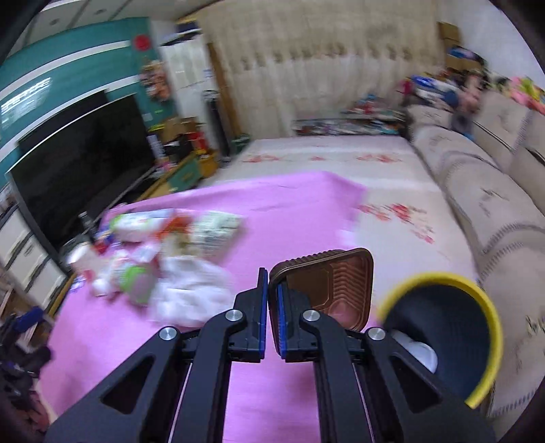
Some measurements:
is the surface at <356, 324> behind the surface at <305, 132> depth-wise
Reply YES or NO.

NO.

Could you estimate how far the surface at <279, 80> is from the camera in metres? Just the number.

2.16

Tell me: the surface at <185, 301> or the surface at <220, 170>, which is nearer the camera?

surface at <185, 301>

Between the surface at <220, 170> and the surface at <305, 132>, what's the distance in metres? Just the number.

1.07

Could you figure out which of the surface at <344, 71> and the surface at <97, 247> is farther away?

surface at <344, 71>

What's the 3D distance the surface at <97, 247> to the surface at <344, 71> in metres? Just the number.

2.72

